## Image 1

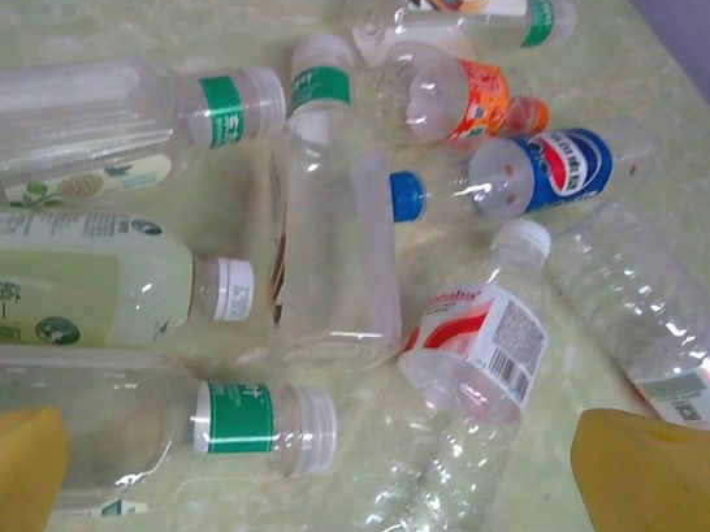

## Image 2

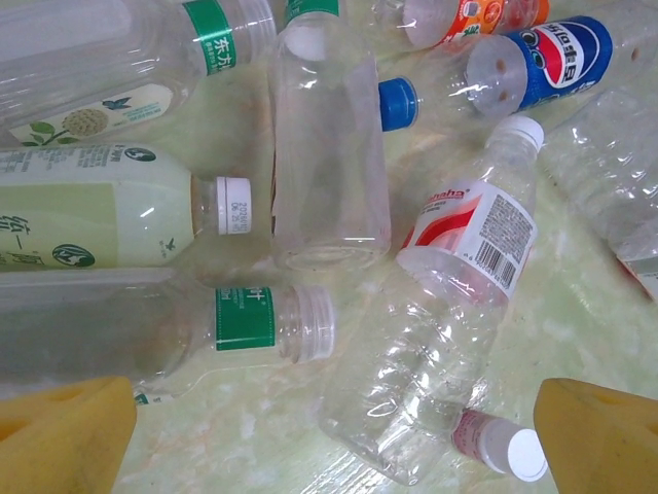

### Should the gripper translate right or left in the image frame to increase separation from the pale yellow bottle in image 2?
right

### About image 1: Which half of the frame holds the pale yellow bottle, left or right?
left

